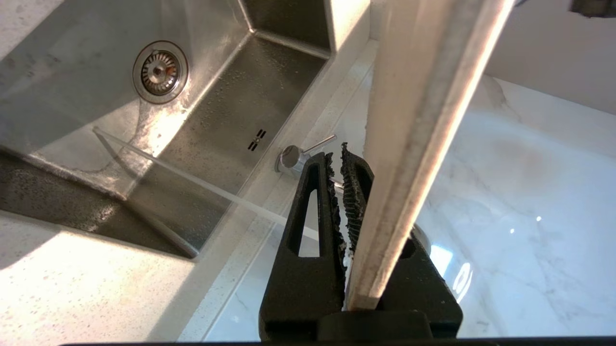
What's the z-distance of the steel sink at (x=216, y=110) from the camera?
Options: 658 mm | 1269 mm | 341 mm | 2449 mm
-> 658 mm
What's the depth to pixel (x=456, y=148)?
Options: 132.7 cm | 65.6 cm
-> 65.6 cm
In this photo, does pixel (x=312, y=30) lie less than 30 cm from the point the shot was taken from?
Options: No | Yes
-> No
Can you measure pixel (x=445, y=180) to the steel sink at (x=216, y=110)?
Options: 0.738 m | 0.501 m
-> 0.501 m
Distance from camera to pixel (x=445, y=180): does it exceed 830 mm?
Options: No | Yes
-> No
